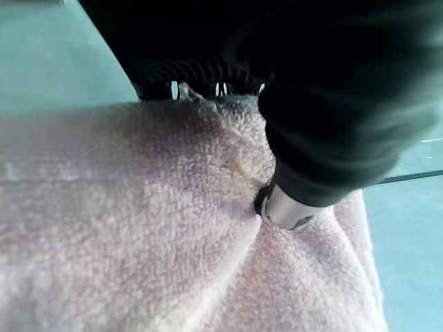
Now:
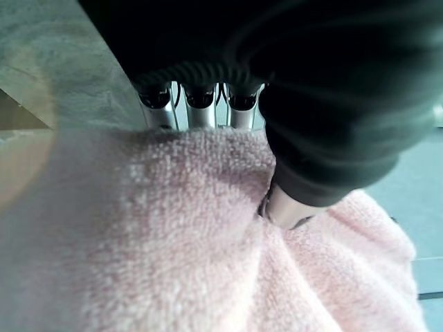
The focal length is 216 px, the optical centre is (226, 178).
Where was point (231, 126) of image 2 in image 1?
moved
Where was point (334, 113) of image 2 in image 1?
on the gripper
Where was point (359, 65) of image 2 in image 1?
on the gripper
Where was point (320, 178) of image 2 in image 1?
on the gripper
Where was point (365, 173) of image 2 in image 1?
on the gripper
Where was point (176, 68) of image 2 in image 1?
on the gripper
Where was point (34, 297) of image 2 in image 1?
out of view
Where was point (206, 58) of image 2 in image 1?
on the gripper
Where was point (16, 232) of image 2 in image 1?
out of view
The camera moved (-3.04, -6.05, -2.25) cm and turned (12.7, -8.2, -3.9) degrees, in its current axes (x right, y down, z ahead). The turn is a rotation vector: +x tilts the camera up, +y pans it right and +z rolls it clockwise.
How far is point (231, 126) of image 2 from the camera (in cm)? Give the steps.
Same point in image 1: it moved, so can't triangulate
Estimated depth ≈ 14.9 cm
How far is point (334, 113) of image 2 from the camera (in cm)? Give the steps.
Same point in image 1: it moves with the camera, so can't triangulate
Estimated depth ≈ 5.4 cm
